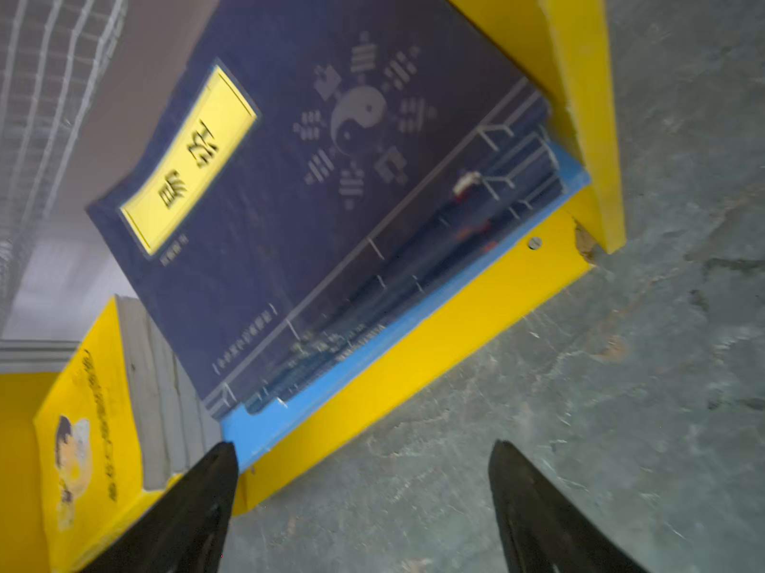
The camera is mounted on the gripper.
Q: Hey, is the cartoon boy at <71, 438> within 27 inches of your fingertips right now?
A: yes
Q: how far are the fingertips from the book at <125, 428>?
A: 8.5 inches
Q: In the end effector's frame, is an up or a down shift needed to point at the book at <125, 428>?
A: down
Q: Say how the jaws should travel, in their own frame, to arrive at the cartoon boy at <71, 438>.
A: 10.2 inches to the left, 6.5 inches down, 5.4 inches forward
